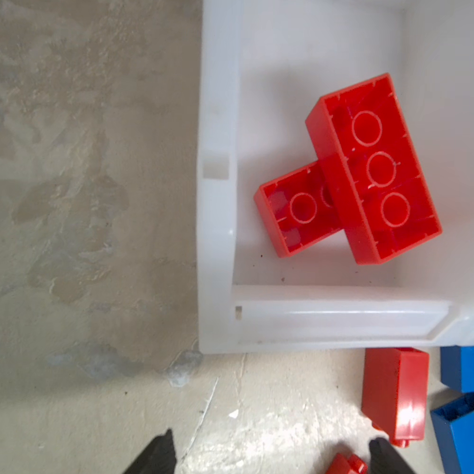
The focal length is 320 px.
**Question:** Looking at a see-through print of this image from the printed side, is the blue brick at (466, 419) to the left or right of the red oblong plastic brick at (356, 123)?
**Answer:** Right

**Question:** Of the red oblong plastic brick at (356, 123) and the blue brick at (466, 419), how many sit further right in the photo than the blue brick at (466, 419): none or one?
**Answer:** None

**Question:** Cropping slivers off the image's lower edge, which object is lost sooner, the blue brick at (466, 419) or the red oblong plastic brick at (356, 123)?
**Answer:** The blue brick

